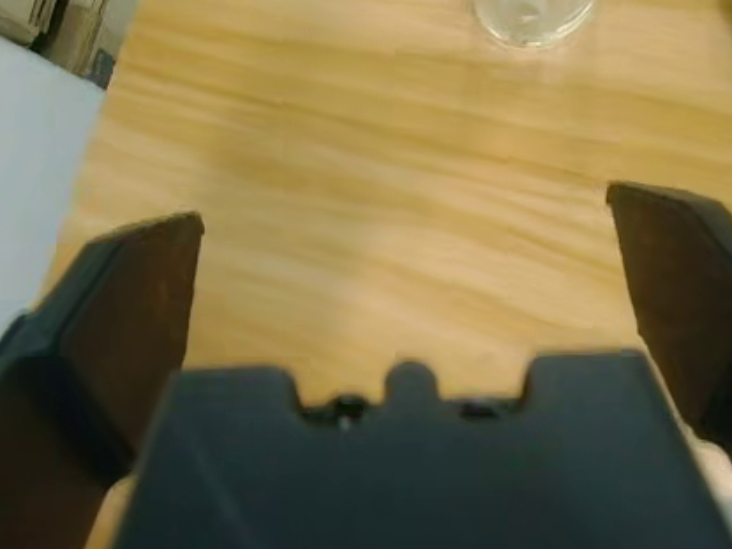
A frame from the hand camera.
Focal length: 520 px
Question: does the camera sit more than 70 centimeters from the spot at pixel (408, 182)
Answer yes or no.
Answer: No.

